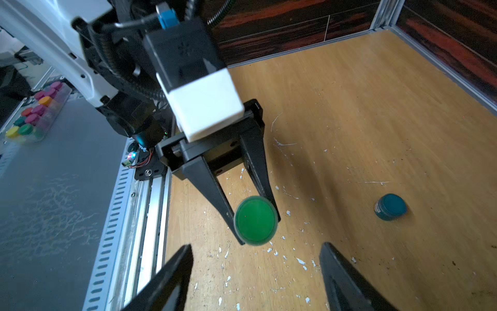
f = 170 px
The horizontal direction the lid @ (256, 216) must move in the image to reach the small blue cylindrical paint jar is right.
In distance from the camera, the small blue cylindrical paint jar compared with the lid is farther.
